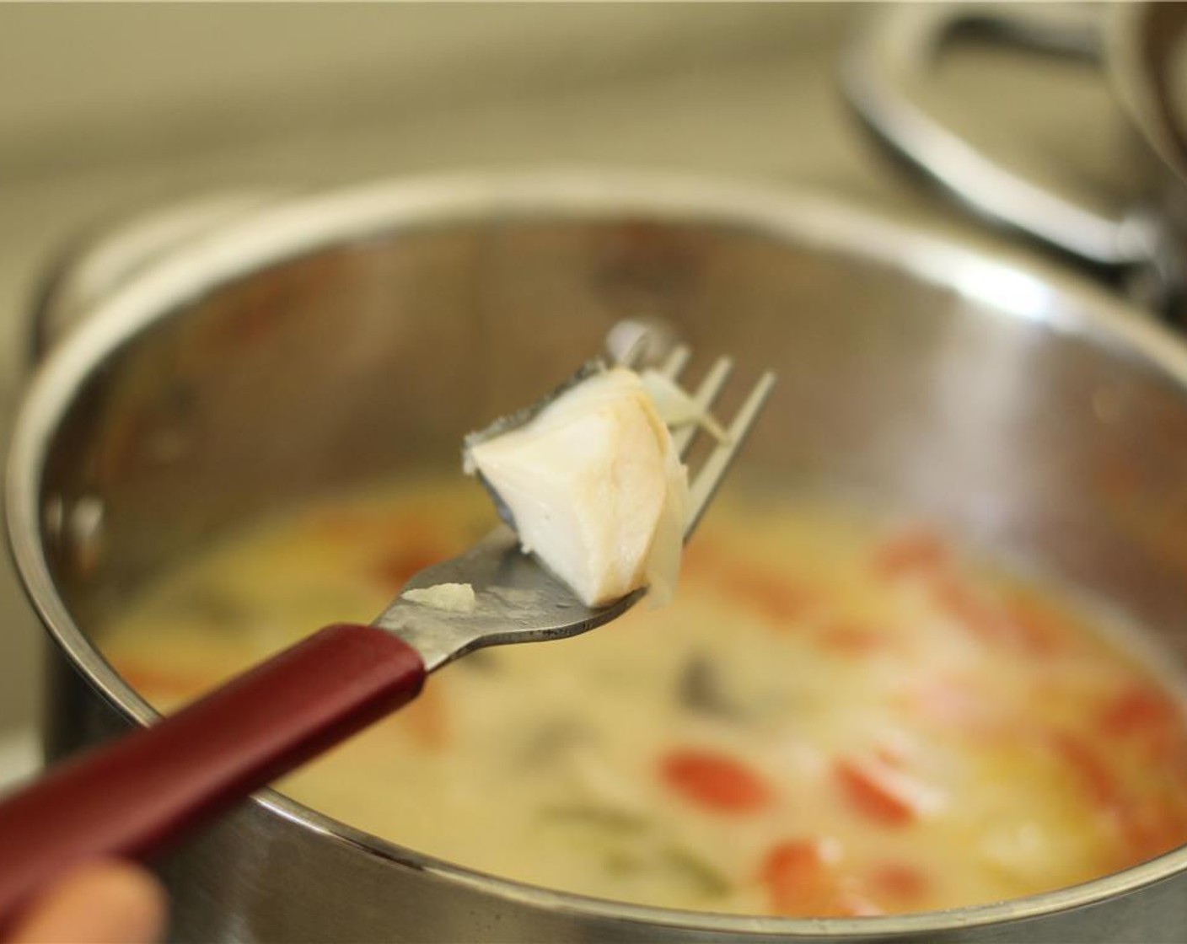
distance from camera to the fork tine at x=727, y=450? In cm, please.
Roughly 45.7 cm.
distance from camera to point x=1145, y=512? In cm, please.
Roughly 56.9 cm.
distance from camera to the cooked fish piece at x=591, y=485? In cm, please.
Roughly 40.4 cm.
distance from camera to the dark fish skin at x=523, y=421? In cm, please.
Roughly 42.7 cm.
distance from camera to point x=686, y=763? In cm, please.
Roughly 52.8 cm.
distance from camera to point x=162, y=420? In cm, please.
Roughly 54.2 cm.
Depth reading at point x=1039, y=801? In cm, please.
Roughly 53.6 cm.
